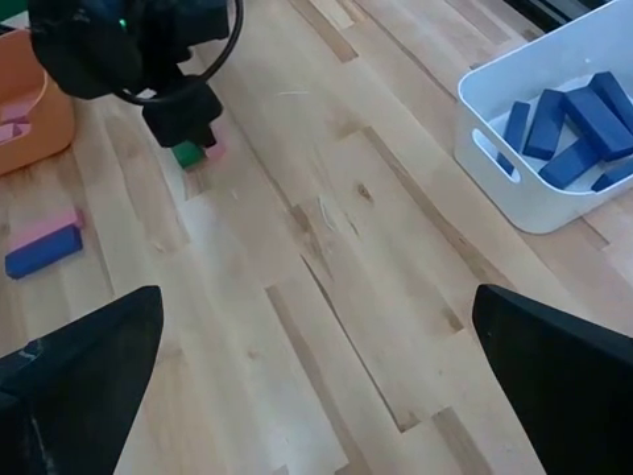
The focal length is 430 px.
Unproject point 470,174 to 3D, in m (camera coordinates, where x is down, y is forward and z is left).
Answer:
(-0.059, 0.416, -0.145)

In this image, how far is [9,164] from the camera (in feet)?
1.521

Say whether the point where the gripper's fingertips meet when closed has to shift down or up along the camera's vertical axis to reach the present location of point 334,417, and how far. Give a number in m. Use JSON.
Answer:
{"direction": "down", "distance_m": 0.122}

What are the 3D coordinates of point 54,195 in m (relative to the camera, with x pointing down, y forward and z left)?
(-0.047, 0.460, 0.294)

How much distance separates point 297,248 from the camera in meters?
0.401

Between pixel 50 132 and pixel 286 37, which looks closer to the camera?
pixel 50 132

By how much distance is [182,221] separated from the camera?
0.427 m

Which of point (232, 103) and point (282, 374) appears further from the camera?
point (232, 103)

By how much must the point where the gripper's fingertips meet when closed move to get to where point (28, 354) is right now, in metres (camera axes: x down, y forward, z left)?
(0.001, -0.043, 0.050)

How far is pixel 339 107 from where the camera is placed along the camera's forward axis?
47.3 centimetres

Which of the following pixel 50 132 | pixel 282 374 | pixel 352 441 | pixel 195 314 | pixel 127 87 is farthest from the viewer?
pixel 50 132

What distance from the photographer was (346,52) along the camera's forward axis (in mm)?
509

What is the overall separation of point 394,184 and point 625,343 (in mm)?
352

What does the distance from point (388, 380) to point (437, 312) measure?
70mm

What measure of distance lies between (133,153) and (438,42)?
1.221 ft

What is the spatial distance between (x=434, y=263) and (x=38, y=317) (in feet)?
1.231

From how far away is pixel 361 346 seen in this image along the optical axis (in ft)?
1.169

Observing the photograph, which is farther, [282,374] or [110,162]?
[110,162]

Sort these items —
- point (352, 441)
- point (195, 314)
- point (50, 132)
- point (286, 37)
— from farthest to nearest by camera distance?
point (286, 37)
point (50, 132)
point (195, 314)
point (352, 441)

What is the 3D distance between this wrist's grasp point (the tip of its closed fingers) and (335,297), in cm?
27.0

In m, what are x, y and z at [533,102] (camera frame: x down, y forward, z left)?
(-0.133, 0.433, -0.212)

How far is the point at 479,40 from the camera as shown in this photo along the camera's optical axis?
0.495 metres

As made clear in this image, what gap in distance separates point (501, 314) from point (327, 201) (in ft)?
1.075

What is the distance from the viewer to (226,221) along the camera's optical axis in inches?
16.63

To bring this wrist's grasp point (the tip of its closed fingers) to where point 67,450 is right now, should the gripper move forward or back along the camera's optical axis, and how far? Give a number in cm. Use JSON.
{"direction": "back", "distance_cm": 4.4}

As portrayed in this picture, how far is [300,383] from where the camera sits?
13.68 inches
